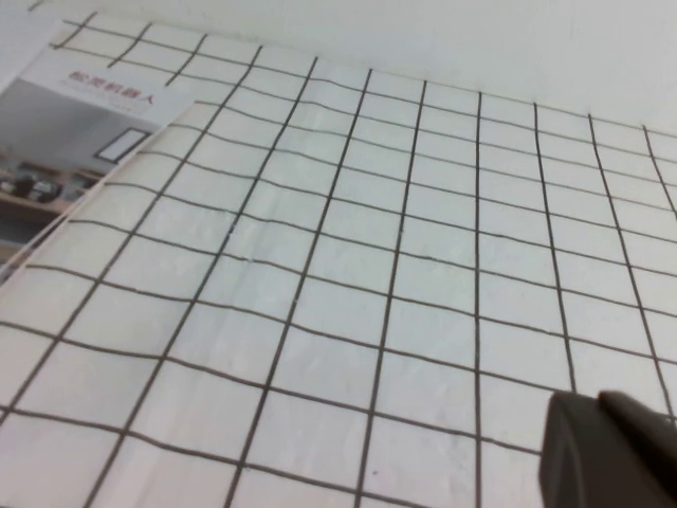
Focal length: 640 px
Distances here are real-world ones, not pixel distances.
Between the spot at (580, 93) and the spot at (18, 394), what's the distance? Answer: Roughly 49.2 centimeters.
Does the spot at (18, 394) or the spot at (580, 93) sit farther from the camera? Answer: The spot at (580, 93) is more distant.
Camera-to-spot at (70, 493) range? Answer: It's about 23.8 centimeters away.
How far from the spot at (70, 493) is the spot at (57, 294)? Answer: Estimated: 10.6 centimeters.
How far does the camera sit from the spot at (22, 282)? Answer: That's 31.1 centimeters.
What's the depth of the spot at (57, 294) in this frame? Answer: About 30.9 centimeters from the camera.
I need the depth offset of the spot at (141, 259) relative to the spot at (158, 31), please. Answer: -21.7 centimeters, approximately.
